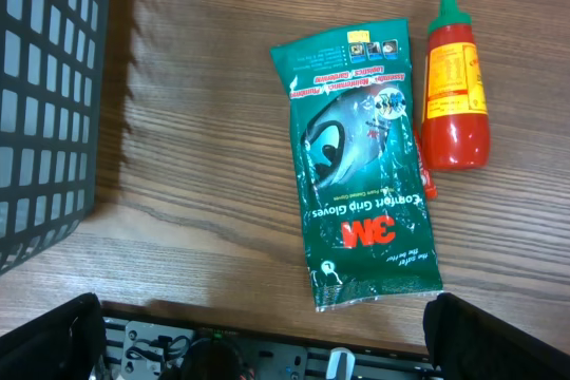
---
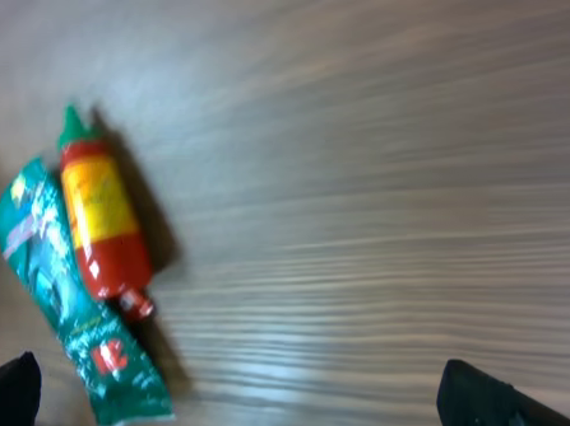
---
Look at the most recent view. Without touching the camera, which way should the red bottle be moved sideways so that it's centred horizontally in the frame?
Right.

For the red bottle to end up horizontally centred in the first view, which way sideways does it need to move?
Left.

